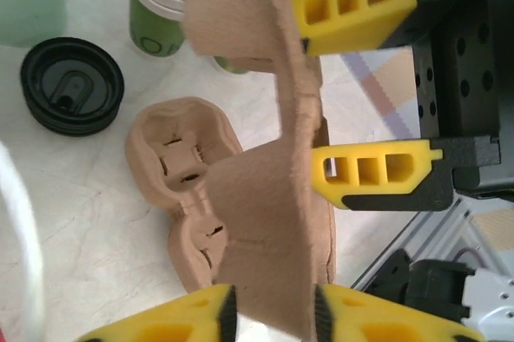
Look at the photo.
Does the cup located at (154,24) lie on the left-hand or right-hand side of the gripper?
Left.
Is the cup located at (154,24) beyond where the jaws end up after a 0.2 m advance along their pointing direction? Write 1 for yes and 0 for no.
1
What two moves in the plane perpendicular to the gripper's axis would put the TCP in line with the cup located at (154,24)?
Left: 0.133 m; up: 0.055 m.
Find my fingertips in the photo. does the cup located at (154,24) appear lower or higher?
Higher.
